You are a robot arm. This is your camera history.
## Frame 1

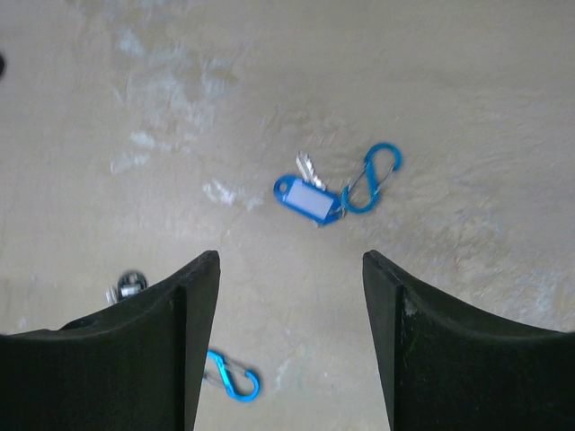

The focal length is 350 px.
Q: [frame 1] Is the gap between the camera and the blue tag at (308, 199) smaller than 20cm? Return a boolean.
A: False
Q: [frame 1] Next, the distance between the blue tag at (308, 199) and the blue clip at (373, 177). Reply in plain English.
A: As the crow flies, the blue tag at (308, 199) to the blue clip at (373, 177) is 4.5cm.
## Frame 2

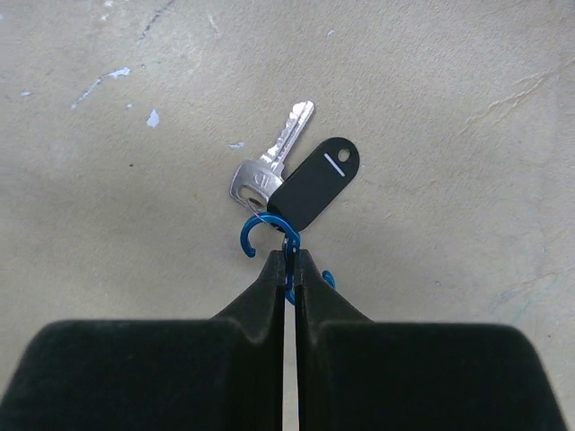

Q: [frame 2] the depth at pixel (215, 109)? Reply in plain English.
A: Along the camera's viewing axis, pixel (215, 109) is 14.9cm out.
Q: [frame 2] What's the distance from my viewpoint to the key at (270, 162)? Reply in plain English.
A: The key at (270, 162) appears at a camera distance of 15.6cm.
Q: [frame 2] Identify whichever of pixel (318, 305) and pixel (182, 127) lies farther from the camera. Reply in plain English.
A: From the camera's viewpoint, the farther of pixel (318, 305) and pixel (182, 127) is pixel (182, 127).
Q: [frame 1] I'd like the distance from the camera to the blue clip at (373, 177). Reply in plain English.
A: The estimated depth of the blue clip at (373, 177) from the camera is 23.4cm.
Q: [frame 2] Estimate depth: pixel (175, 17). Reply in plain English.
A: Measured from the camera, pixel (175, 17) is 13.8cm away.
